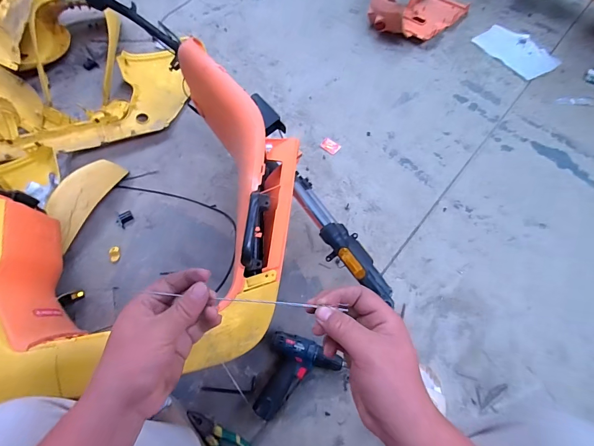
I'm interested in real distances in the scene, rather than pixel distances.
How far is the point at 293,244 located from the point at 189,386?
1.508 ft

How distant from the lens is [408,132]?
1.231m

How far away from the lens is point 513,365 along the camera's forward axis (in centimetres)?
85.1

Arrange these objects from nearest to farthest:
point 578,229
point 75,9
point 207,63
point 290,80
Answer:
point 207,63 → point 578,229 → point 290,80 → point 75,9

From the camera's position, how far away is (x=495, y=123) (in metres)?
1.286

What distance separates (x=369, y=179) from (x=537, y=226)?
571 millimetres

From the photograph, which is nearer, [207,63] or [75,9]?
[207,63]

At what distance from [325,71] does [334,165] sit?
52.0cm

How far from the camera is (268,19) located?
161.8 centimetres

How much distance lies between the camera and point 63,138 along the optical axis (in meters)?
1.101

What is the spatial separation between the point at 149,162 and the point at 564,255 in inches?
55.85

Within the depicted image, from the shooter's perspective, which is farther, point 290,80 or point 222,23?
point 222,23

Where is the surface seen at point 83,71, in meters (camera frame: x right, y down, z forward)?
(-0.924, -0.656, 1.404)

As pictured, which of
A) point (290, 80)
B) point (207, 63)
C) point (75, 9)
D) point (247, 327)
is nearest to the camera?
point (247, 327)

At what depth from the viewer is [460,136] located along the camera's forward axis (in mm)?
1241

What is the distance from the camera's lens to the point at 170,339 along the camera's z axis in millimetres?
292

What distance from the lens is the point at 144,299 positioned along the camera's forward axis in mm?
322

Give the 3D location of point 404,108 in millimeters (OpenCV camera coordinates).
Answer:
(429, -457, 1292)

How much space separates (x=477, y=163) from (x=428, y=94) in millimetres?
360

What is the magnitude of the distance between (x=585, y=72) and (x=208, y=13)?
1.789m

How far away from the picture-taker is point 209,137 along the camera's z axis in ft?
3.938

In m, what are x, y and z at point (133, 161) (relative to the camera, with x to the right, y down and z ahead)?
(-0.571, -0.216, 1.132)

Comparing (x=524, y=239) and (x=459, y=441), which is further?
(x=524, y=239)
